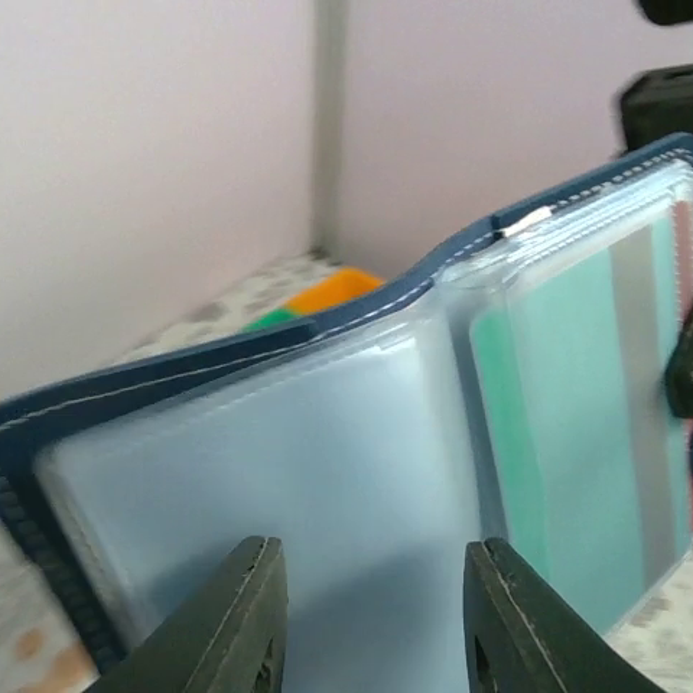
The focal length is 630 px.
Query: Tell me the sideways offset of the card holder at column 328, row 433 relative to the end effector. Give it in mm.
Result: Close to 8 mm left.
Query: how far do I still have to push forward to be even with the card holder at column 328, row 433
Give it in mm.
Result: 9 mm from the fingertips.
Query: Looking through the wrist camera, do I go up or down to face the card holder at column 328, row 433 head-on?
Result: Up.
